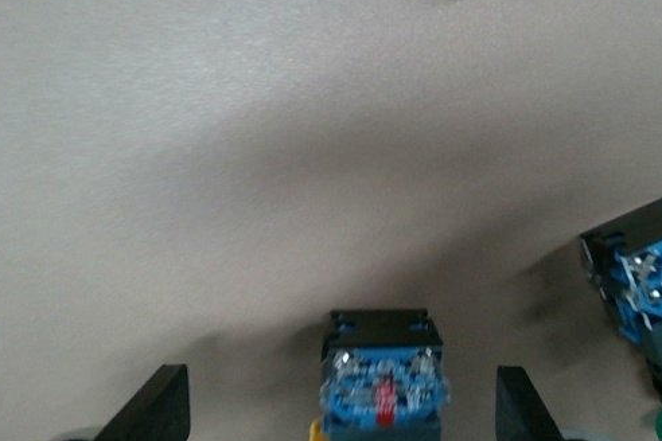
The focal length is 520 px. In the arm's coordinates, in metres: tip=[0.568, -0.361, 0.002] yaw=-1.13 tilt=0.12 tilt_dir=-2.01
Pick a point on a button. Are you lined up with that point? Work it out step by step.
Button: pixel (385, 390)
Where the gripper would land: (344, 377)
Error right in the picture: about 0.012 m
Error up in the picture: about 0.003 m
Picture right, in the arm's axes = (cos(yaw), sin(yaw)) = (cos(-1.13), sin(-1.13)) = (0.427, -0.904)
Picture up, in the arm's axes = (-sin(yaw), cos(yaw)) = (0.904, 0.427)
Move = error right * picture right + error up * picture up = 0.012 * (0.427, -0.904) + 0.003 * (0.904, 0.427) = (0.008, -0.010) m
Goal = tip + move = (0.568, -0.361) + (0.008, -0.010) = (0.576, -0.371) m
Length of the move = sqrt(0.008^2 + (-0.010)^2) = 0.013 m
Lined up (within 0.02 m)? 0.013 < 0.02, so yes
